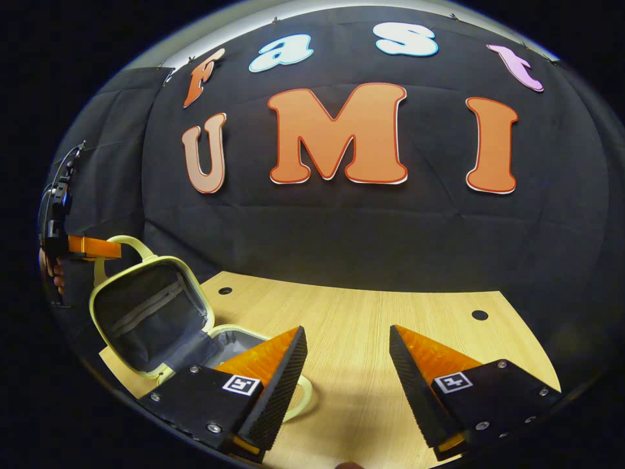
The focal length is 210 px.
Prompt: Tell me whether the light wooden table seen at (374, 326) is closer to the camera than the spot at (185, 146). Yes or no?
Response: Yes

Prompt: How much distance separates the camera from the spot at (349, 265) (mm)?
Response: I'd say 604 millimetres.

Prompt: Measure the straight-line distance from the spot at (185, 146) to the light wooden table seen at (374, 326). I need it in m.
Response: About 0.931 metres, straight-line.

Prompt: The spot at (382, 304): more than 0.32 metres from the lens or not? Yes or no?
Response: Yes

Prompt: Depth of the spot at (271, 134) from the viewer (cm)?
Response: The camera is 51.5 centimetres from the spot at (271, 134).

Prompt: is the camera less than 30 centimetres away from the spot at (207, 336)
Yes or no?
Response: No

